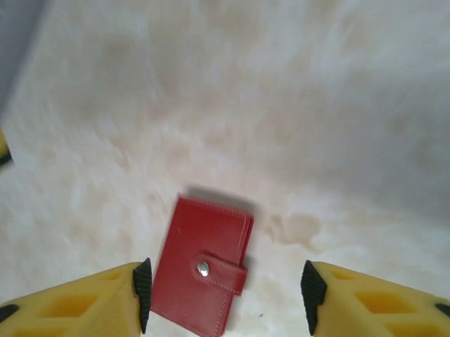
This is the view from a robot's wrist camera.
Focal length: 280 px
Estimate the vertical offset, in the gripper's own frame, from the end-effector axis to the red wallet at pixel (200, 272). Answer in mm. 99 mm down.
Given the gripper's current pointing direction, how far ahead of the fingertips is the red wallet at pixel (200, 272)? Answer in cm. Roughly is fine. 10 cm.
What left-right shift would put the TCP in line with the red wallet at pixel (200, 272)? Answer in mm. 20 mm left.
